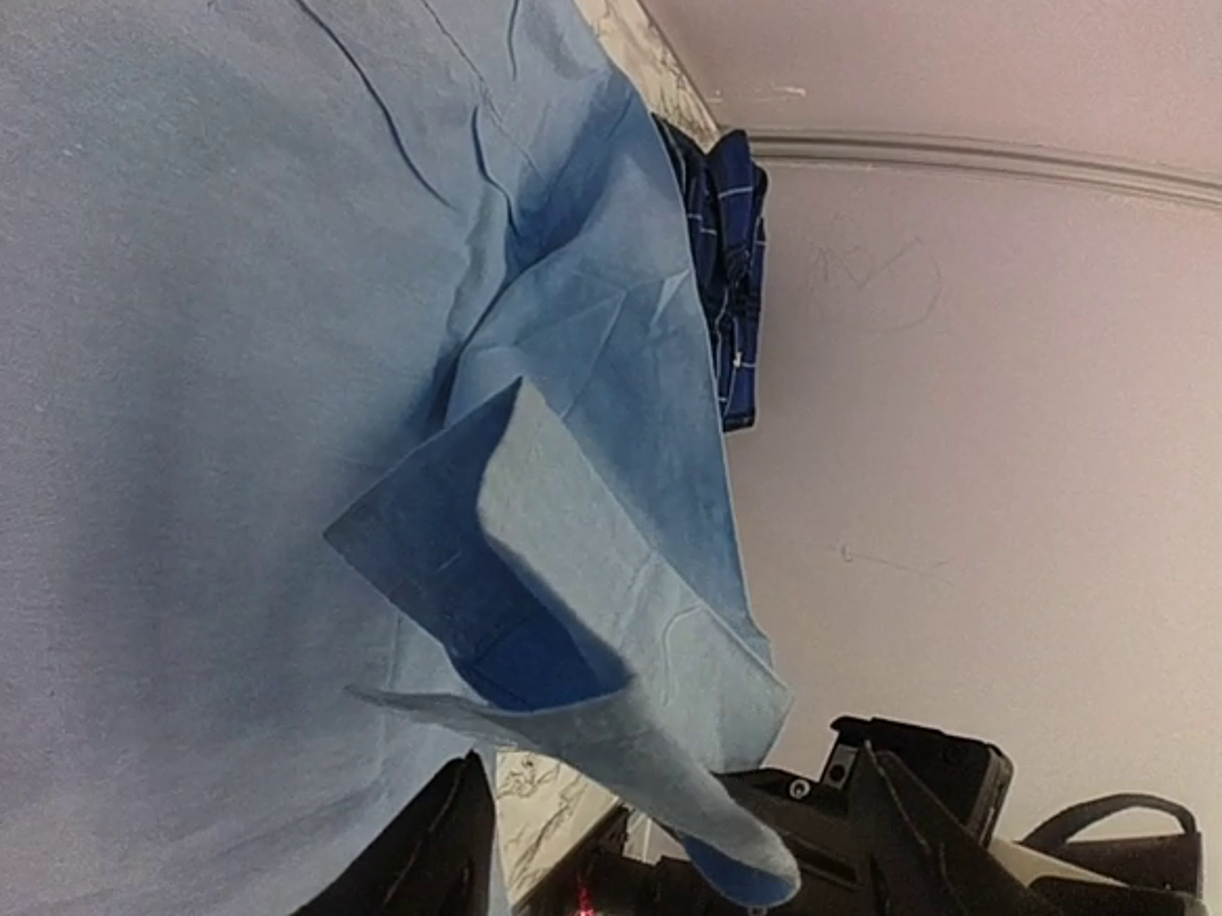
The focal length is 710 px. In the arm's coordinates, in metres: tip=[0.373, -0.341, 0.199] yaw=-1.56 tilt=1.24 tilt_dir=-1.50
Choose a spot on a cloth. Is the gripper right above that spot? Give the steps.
Cloth: at (328, 177)
Spot straight below the gripper: (59, 541)
Offset right in the image ≈ 0.140 m
Offset up in the image ≈ 0.087 m
Image right, in the arm's axes = (cos(yaw), sin(yaw)) = (cos(-1.56), sin(-1.56)) = (0.011, -1.000)
Image up, in the arm's axes = (-sin(yaw), cos(yaw)) = (1.000, 0.011)
Move = offset right * image right + offset up * image up = 0.140 * (0.011, -1.000) + 0.087 * (1.000, 0.011) = (0.089, -0.139) m
Target = tip + move = (0.373, -0.341) + (0.089, -0.139) = (0.462, -0.480) m
Distance to move = sqrt(0.089^2 + (-0.139)^2) = 0.165 m
Lined up (within 0.02 m)? 0.165 >= 0.02, so no
